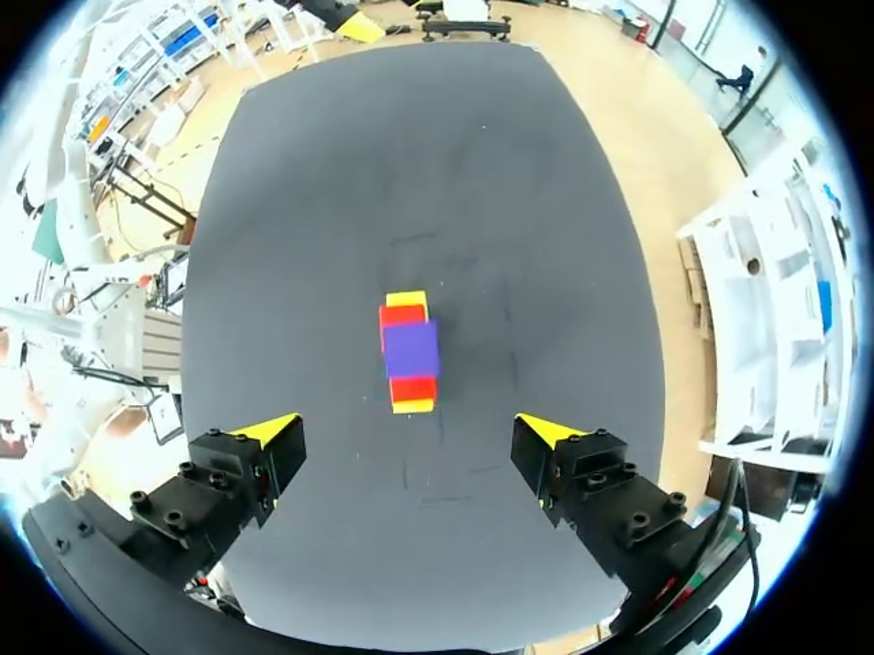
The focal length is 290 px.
i wonder if the purple cube is wider than 70 mm
(Y/N)
N
